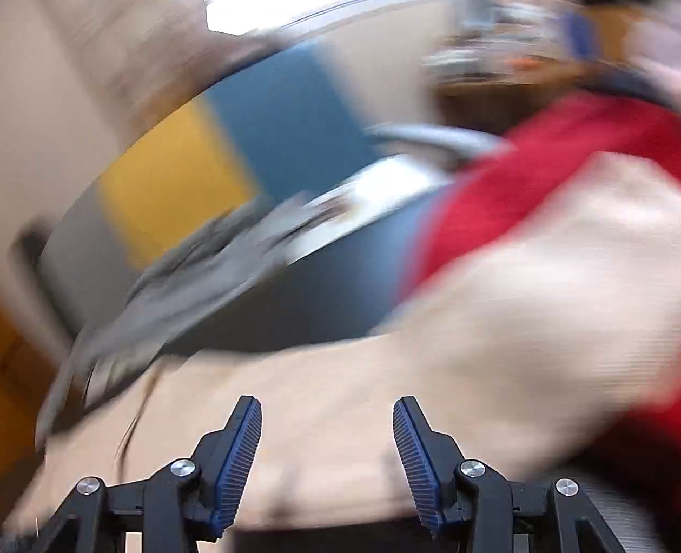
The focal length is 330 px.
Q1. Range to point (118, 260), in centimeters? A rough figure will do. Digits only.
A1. 85

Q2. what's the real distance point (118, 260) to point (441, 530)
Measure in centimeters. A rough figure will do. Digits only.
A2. 106

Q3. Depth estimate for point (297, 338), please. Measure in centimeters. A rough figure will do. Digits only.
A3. 30

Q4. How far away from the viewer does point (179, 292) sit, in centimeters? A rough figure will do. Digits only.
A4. 73

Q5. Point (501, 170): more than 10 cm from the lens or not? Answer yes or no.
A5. Yes

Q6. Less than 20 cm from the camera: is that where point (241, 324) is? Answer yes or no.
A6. No

